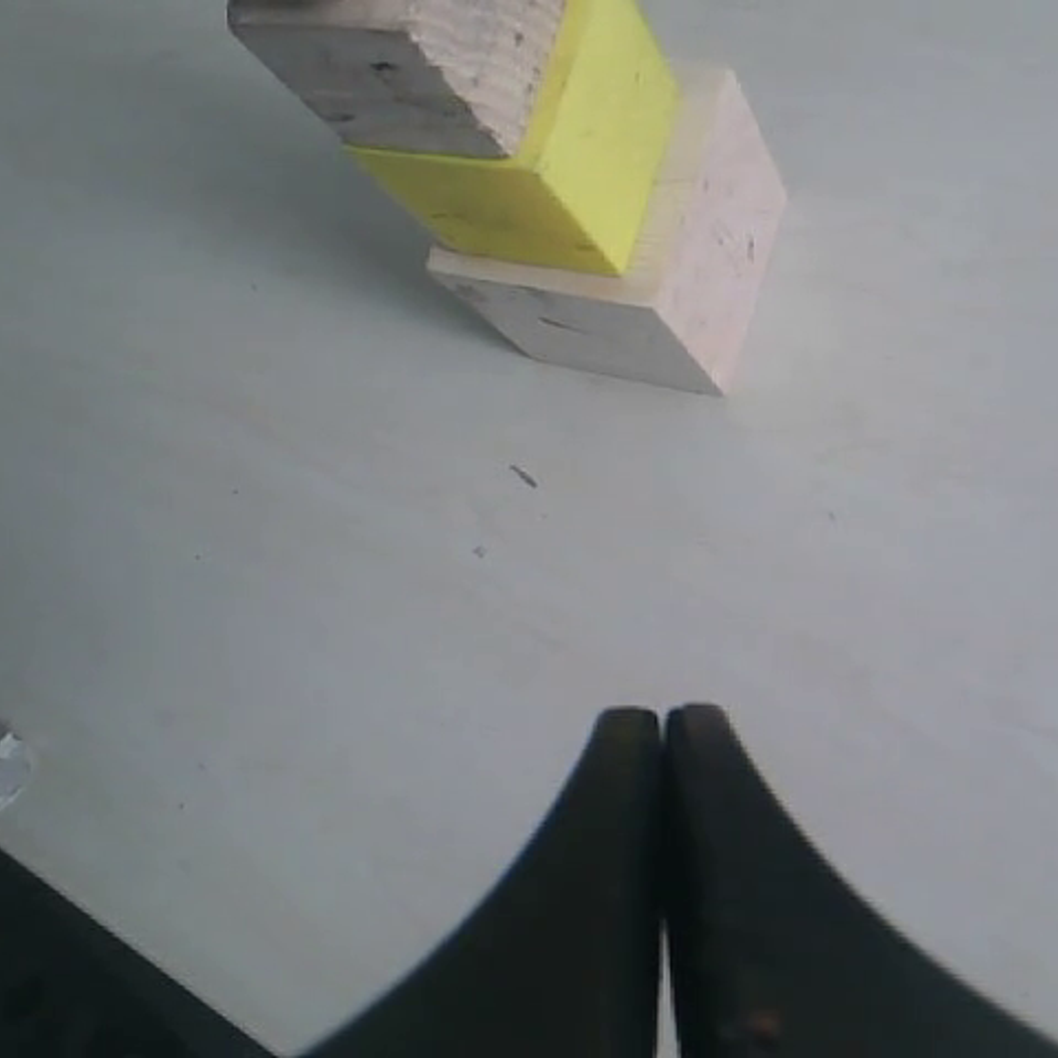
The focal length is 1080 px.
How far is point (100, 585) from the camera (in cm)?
45.9
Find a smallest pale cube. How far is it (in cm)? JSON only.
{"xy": [664, 325], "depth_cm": 32.2}
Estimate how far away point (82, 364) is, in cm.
49.7
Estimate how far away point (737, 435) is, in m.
0.38
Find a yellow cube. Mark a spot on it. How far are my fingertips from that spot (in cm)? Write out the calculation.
Where the fingertips would meet: at (663, 788), depth ≈ 12.0 cm
Yellow cube: at (560, 203), depth ≈ 27.6 cm
Forward = object depth - fingertip depth = 27.6 - 12.0 = 15.6 cm
Right of the fingertips ≈ -2.4 cm
Down from the fingertips ≈ -10.5 cm
Straight-line distance = √(forward² + right² + down²) = √(15.6² + (-2.4)² + (-10.5)²) = 19.0 cm
